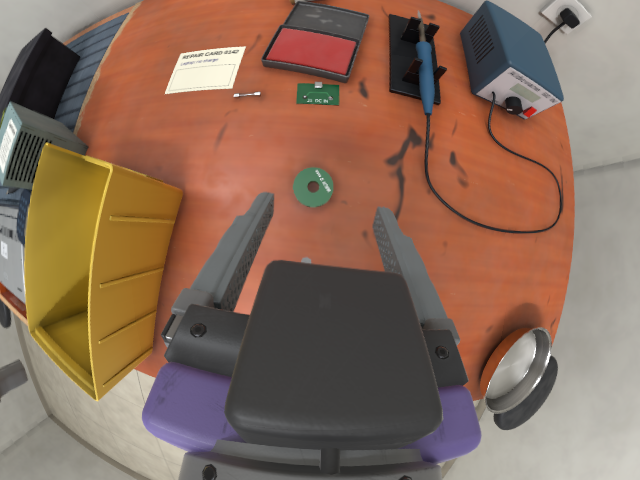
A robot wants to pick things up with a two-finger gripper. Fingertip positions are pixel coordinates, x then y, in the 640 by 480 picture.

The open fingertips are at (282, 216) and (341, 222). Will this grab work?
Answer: No

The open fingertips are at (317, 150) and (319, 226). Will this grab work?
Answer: Yes

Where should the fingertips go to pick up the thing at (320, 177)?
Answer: [[283, 187], [342, 187]]

